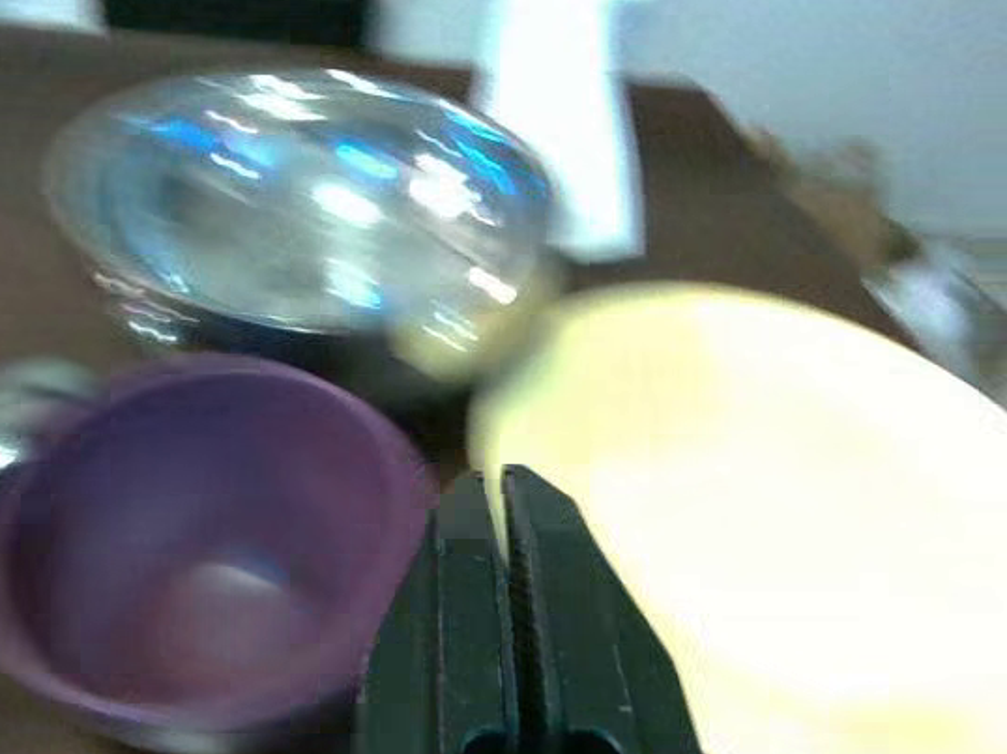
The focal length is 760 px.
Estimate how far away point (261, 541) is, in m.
0.215
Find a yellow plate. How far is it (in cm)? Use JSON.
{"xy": [760, 530], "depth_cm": 25.5}
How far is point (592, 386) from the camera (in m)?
0.282
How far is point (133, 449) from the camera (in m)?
0.190
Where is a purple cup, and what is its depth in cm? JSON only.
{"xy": [188, 567], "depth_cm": 20.9}
